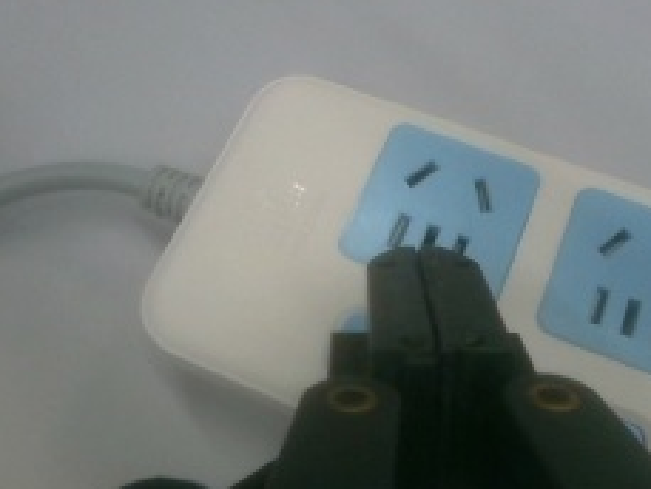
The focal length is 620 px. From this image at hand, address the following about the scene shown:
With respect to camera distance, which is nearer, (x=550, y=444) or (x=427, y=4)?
(x=550, y=444)

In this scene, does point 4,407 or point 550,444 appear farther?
point 4,407

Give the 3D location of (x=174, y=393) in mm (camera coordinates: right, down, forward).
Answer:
(-35, 35, 148)

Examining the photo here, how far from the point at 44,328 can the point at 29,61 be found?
84 millimetres

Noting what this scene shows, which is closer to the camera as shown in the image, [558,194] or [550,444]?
[550,444]

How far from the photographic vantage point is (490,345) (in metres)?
0.076

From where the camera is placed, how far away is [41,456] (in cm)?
14.5

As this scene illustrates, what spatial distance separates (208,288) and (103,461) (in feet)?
0.170

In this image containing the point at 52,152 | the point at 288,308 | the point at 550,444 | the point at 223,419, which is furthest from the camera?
the point at 52,152

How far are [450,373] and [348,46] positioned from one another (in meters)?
0.130

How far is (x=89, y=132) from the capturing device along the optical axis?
17.8cm

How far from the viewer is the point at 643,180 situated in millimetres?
160

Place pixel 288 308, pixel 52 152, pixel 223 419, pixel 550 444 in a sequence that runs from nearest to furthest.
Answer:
pixel 550 444
pixel 288 308
pixel 223 419
pixel 52 152

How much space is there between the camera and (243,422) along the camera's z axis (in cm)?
14.4

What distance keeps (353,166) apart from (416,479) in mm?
74

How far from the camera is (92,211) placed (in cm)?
16.8

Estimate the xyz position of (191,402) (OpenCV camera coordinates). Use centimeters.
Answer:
(-3.1, 3.7, 14.7)

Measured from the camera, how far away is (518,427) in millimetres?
65

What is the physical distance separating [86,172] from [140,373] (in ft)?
0.169

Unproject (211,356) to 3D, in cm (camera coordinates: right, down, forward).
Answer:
(-2.2, 2.2, 12.2)

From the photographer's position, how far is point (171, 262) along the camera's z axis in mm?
130

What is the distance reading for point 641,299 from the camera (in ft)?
0.387
